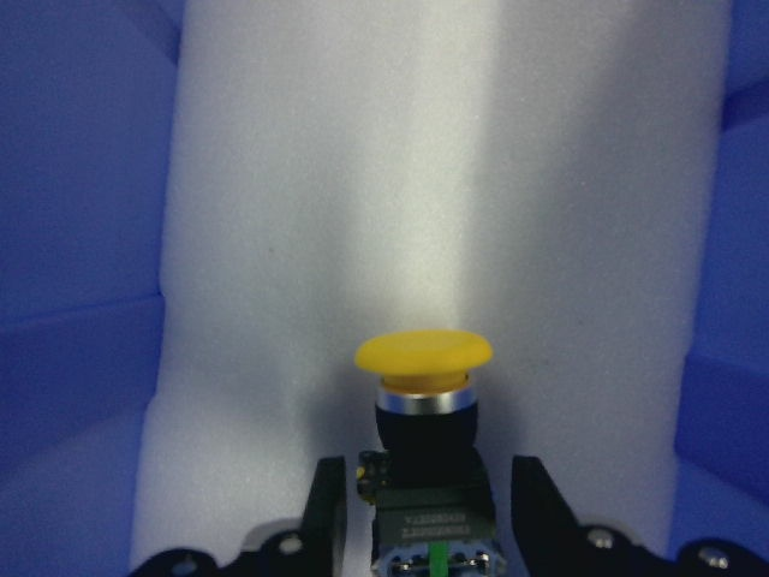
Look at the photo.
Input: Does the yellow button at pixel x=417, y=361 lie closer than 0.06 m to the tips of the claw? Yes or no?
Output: yes
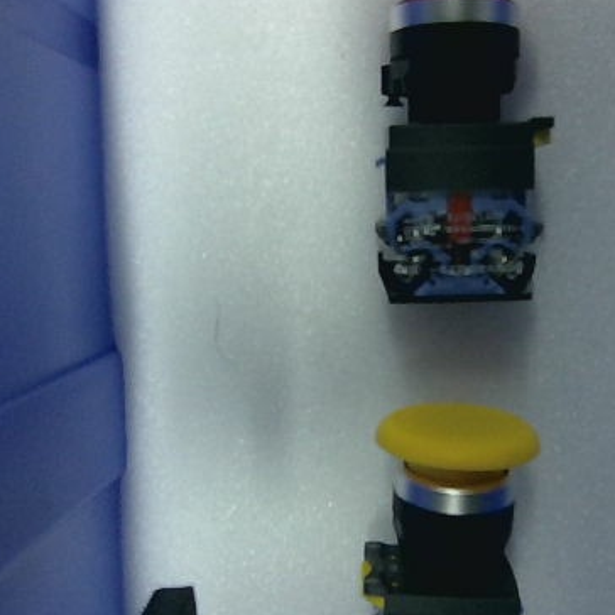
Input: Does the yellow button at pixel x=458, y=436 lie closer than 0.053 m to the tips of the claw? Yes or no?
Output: yes
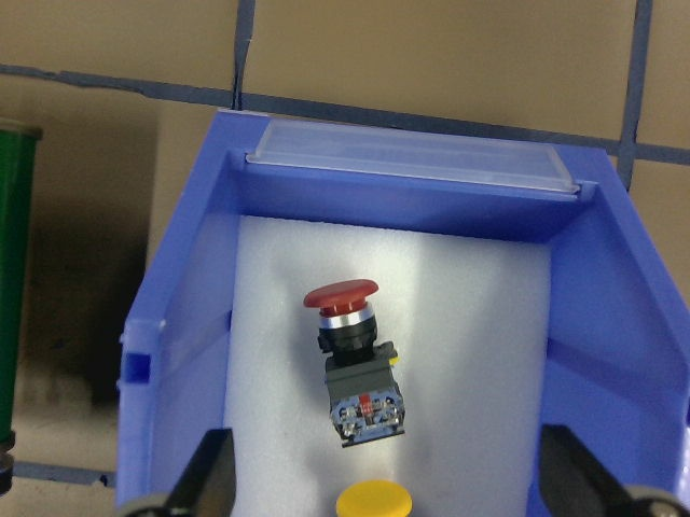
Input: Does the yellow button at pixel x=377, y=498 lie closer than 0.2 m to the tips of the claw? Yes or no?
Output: yes
